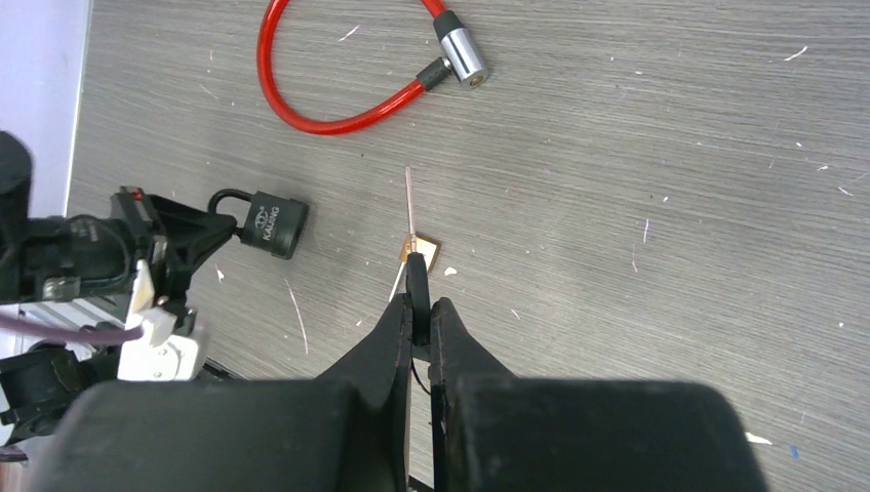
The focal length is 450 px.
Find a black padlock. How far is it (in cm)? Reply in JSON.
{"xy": [270, 233], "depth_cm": 41.2}
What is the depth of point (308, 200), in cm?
43.9
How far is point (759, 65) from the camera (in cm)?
28.0
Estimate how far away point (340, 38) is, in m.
0.415
